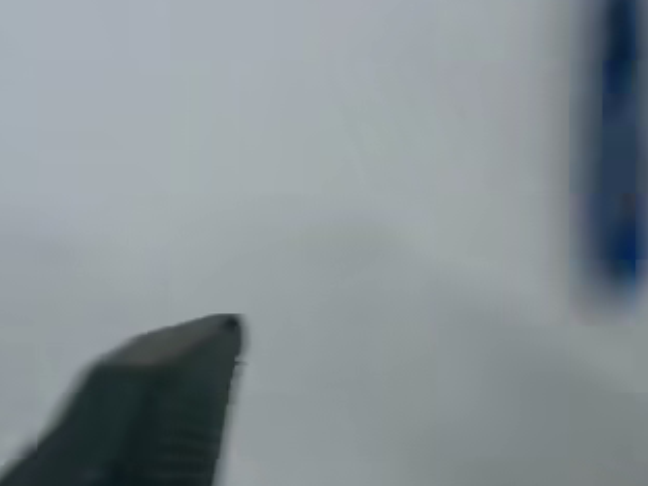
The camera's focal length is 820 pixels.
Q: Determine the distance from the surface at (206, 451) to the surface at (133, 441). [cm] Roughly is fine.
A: 2 cm
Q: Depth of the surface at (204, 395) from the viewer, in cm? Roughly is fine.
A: It's about 9 cm away.
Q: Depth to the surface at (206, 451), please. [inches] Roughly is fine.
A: Looks like 3 in.
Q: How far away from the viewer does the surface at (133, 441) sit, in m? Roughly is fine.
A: I'd say 0.07 m.
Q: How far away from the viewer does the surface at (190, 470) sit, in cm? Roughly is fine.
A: I'd estimate 8 cm.
